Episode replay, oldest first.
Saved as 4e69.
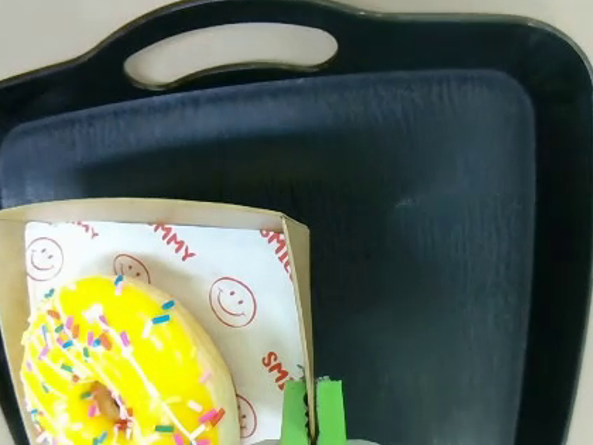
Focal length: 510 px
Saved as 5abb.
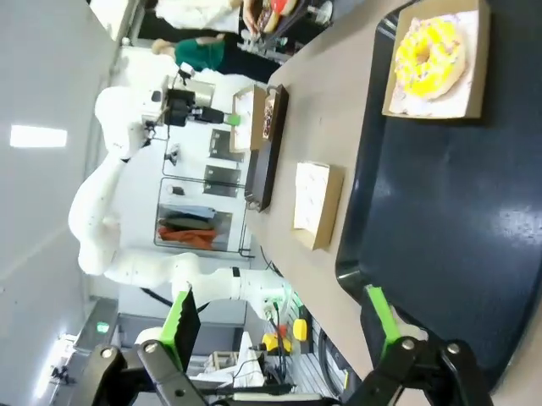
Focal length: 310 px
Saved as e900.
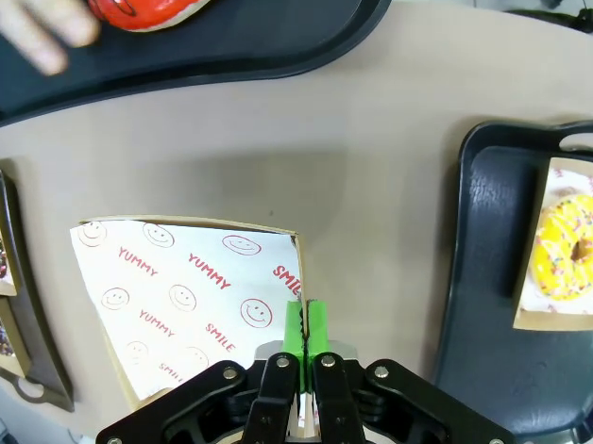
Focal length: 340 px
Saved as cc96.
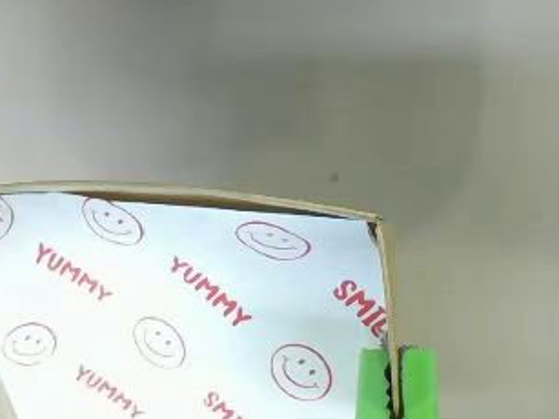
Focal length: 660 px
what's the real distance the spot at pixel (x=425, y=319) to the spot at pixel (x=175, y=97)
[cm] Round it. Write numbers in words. fifteen centimetres
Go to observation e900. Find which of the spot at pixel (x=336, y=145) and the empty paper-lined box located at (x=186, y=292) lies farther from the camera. the spot at pixel (x=336, y=145)
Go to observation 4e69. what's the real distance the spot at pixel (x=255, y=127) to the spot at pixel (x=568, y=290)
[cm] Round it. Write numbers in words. fifteen centimetres
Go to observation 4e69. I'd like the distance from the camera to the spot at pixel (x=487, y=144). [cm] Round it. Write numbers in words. twenty centimetres
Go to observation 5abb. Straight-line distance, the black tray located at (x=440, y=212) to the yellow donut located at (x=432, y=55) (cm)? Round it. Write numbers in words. sixteen centimetres
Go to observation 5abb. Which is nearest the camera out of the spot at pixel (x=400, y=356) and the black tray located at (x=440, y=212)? the spot at pixel (x=400, y=356)
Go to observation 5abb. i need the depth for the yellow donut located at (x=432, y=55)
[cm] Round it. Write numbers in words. twenty-five centimetres
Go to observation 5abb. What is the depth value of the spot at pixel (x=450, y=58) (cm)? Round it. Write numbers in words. twenty-three centimetres
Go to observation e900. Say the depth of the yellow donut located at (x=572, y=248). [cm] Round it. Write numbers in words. twenty-one centimetres
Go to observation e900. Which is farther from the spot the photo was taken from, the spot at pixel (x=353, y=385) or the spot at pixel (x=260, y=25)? the spot at pixel (x=260, y=25)
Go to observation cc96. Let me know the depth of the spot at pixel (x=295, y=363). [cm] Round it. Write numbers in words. sixteen centimetres
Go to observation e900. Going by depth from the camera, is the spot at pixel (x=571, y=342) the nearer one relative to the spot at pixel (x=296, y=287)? no
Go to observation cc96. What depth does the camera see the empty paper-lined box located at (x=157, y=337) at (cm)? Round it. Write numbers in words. sixteen centimetres
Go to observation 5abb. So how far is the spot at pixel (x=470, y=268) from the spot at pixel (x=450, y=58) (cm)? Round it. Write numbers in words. nineteen centimetres
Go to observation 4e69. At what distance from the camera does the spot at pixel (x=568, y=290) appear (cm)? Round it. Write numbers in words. twenty centimetres
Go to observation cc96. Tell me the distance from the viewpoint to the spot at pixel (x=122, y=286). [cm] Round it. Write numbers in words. sixteen centimetres
